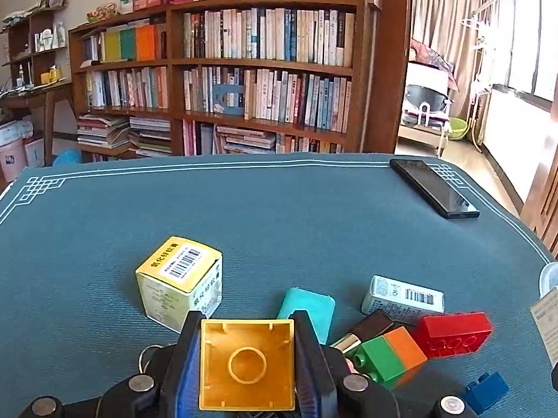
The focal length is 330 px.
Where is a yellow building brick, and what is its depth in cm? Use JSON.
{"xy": [248, 363], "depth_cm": 10.0}
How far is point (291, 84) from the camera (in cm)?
115.2
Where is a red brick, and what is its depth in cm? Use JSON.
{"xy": [455, 334], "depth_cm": 19.4}
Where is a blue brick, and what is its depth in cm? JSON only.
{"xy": [485, 391], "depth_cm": 15.3}
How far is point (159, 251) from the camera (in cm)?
22.6
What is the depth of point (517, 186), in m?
2.239
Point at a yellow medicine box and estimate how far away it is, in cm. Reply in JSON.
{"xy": [180, 281], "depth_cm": 20.4}
